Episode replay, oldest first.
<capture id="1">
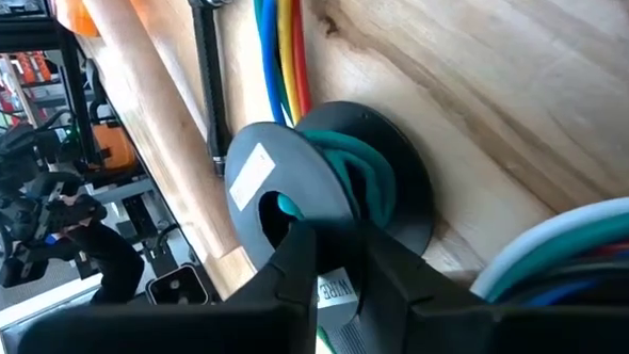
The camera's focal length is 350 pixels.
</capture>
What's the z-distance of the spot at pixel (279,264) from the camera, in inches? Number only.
2.7
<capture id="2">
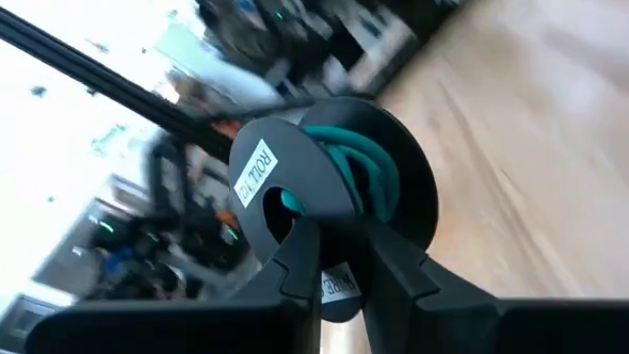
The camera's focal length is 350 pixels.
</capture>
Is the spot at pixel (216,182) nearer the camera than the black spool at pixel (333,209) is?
No
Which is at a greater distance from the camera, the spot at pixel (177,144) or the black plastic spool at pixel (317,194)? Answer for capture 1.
spot at pixel (177,144)
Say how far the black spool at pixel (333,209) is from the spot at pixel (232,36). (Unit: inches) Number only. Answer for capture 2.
104.3
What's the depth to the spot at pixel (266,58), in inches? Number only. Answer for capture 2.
98.7
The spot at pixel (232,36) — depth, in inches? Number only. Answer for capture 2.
96.9
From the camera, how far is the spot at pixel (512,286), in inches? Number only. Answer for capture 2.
8.8
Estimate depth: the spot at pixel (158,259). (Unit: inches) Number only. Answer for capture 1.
13.2
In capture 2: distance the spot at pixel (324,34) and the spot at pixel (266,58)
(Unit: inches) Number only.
19.7
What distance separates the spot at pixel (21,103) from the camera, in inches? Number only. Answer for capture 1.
108.1
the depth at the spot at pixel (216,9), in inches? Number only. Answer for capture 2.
95.7
